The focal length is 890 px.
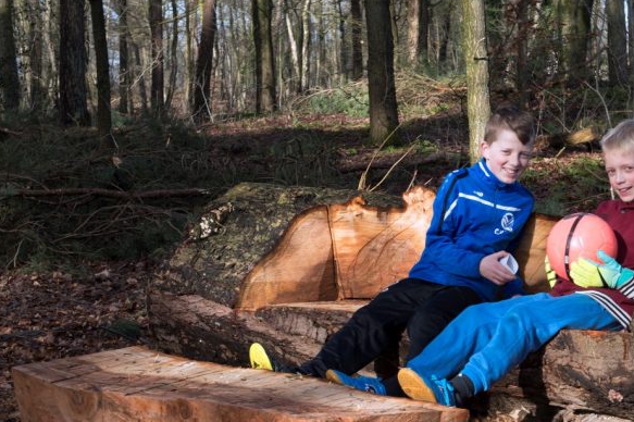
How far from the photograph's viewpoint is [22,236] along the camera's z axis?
298 inches

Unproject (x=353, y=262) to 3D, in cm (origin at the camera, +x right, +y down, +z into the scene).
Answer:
(21, 29, 499)

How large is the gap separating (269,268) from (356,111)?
1163 centimetres

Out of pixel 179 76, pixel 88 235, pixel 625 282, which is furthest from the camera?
pixel 179 76

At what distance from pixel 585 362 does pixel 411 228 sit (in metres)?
1.55

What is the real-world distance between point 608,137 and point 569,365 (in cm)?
107

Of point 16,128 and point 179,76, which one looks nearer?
point 16,128

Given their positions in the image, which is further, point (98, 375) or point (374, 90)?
point (374, 90)

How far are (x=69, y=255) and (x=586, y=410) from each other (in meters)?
5.10

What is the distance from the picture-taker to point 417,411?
3.30 metres

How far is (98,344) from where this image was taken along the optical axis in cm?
587

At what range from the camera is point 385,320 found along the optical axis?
13.4ft

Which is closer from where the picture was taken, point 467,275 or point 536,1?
point 467,275

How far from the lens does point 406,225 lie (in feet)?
16.2

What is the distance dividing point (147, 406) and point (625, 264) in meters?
2.20

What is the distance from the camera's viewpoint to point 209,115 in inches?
582

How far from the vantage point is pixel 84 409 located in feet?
13.3

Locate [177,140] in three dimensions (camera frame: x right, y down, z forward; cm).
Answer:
(-154, -77, 1011)

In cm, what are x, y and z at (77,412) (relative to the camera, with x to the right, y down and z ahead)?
(-108, 92, 409)

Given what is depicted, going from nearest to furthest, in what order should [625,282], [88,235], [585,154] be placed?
1. [625,282]
2. [88,235]
3. [585,154]

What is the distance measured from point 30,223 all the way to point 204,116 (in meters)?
8.53

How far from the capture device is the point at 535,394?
12.6ft

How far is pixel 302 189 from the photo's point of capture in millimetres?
5043
